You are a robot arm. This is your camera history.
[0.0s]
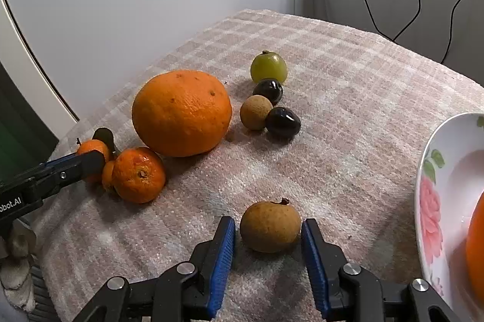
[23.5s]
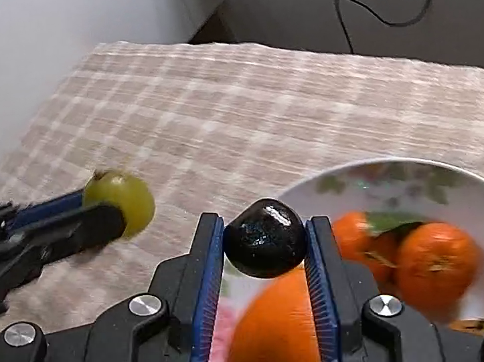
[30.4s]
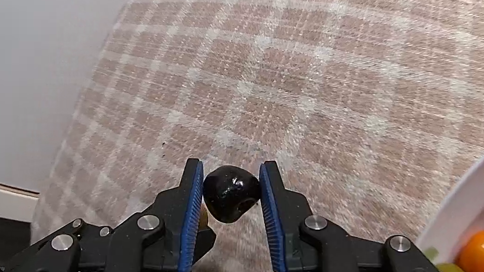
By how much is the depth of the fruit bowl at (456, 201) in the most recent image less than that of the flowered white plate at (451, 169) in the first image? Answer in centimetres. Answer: 2.2 centimetres.
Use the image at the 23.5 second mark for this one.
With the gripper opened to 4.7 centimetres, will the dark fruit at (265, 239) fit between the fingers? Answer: Yes.
